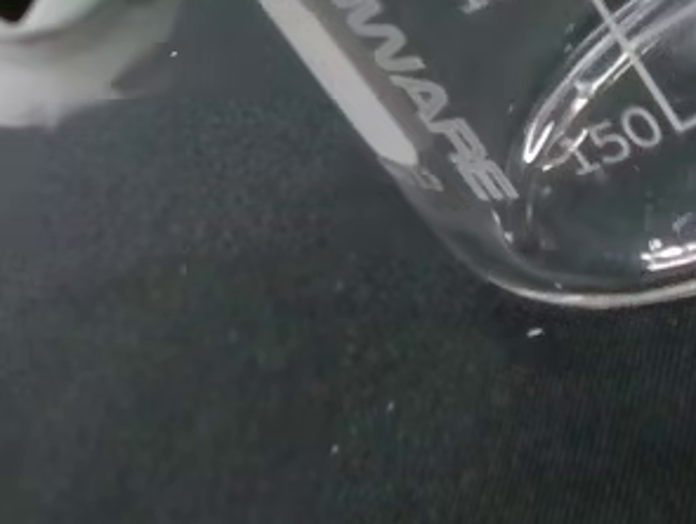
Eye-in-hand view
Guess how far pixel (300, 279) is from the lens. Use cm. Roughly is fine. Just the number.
18
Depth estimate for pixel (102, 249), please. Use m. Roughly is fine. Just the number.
0.23
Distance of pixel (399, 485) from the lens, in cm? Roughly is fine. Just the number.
14
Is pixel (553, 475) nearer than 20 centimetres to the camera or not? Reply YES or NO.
YES
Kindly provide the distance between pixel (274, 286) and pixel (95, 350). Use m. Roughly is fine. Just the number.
0.03
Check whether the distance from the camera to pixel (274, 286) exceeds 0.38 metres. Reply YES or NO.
NO
